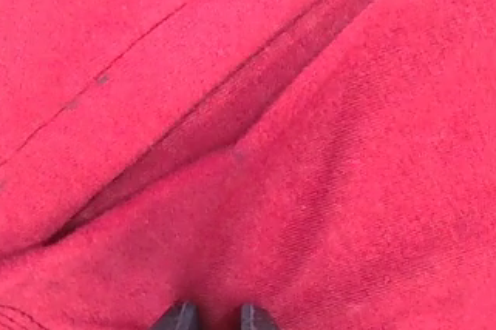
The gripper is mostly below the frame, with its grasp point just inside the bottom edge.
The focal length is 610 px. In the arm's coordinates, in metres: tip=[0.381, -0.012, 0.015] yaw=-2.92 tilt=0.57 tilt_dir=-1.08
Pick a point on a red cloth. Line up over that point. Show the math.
Red cloth: at (413, 113)
Spot straight below the gripper: (217, 317)
Gap right in the picture ≈ 0.043 m
Gap up in the picture ≈ 0.050 m
Picture right, in the arm's axes = (cos(yaw), sin(yaw)) = (cos(-2.92), sin(-2.92)) = (-0.976, -0.220)
Picture up, in the arm's axes = (-sin(yaw), cos(yaw)) = (0.220, -0.976)
Move = gap right × picture right + gap up × picture up = 0.043 × (-0.976, -0.220) + 0.050 × (0.220, -0.976) = (-0.031, -0.058) m
Goal = tip + move = (0.381, -0.012) + (-0.031, -0.058) = (0.350, -0.070) m
Distance to move = √((-0.031)² + (-0.058)²) = 0.066 m
Lined up before moving (within 0.02 m)? 0.066 ≥ 0.02, so no
